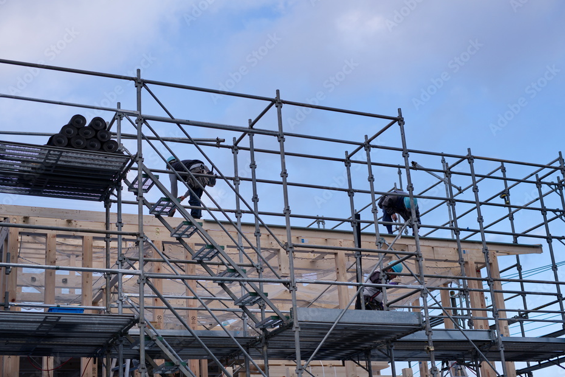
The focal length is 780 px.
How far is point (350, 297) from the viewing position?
18.2 meters

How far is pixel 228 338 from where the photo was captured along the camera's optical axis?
13.4m

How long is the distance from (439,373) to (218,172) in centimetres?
948

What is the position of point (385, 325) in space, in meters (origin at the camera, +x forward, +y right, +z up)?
(13.13, 1.73, -2.29)

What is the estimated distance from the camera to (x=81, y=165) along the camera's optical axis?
42.2ft

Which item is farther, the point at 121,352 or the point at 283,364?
the point at 283,364

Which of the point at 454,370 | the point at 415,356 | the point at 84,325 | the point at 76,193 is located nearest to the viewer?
the point at 84,325

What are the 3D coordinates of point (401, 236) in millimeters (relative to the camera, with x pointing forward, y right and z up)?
(19051, 2905, -1161)

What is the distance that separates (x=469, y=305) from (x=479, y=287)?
5.36 feet

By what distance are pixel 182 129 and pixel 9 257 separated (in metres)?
3.99

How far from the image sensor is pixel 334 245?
18.2 m

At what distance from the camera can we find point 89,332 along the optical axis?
39.1 feet

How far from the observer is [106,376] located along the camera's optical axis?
1242 cm

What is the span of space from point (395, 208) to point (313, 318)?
20.3 ft

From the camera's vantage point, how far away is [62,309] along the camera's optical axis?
11.9 metres

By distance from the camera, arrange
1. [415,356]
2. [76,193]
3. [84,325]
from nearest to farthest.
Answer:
[84,325] < [76,193] < [415,356]

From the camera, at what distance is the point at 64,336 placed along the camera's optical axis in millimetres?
12134

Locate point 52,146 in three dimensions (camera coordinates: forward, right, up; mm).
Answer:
(12368, -3636, 668)

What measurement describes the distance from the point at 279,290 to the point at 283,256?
1005 millimetres

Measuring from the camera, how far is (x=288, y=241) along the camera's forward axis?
509 inches

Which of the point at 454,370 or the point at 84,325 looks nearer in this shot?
the point at 84,325

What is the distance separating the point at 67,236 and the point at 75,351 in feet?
11.8
